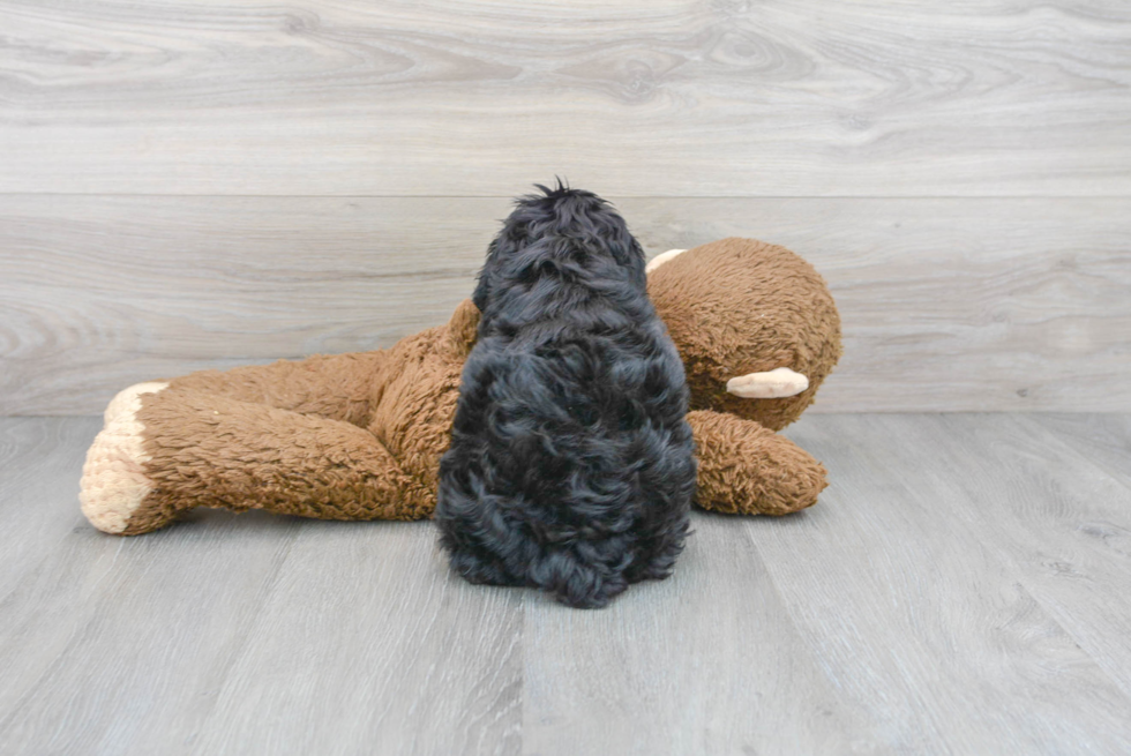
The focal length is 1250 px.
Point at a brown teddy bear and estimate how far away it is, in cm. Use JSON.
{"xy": [414, 395], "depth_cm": 91.4}
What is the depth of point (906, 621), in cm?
78.6
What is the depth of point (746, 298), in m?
0.945
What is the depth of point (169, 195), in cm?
110.1
